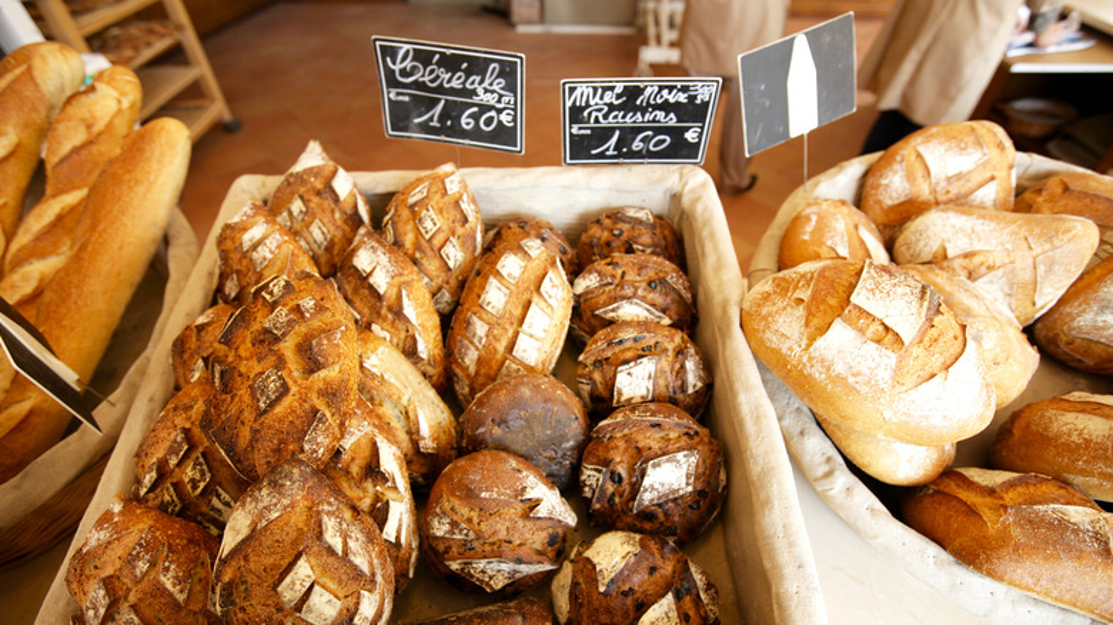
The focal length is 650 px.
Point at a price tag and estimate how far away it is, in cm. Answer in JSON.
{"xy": [638, 120], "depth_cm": 44.7}
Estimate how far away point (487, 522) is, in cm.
30.9
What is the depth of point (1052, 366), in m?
0.43
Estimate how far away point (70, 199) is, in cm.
46.7
